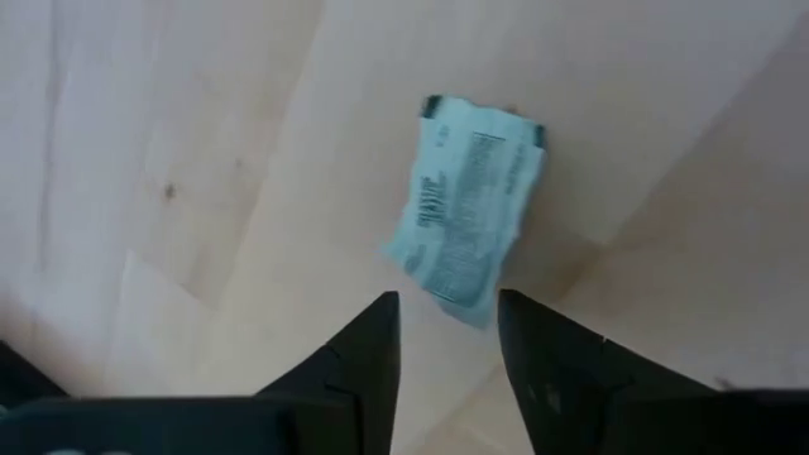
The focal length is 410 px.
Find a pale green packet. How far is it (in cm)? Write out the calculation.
Pixel: (475, 171)
Opposite edges: (431, 293), (492, 109)
Span in the image = sqrt((492 - 431)^2 + (293 - 109)^2) = 194 px
True span: about 5.0 cm
Distance = focal length * true span / span in the image = 410 * 5.0 / 194 = 10.6 cm
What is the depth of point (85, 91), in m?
0.150
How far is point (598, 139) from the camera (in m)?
0.099
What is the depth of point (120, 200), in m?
0.163
